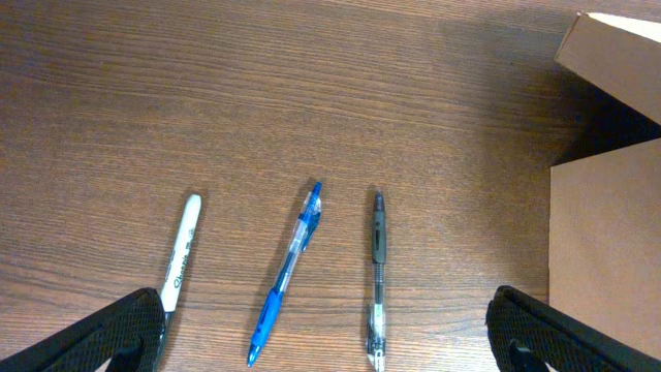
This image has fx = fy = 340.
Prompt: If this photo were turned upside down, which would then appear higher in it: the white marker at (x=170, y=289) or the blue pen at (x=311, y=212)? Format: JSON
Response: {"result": "the white marker"}

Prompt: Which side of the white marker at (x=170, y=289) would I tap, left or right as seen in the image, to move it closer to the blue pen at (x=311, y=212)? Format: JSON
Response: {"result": "left"}

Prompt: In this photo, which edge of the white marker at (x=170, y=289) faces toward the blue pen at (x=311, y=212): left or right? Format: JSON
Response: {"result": "right"}

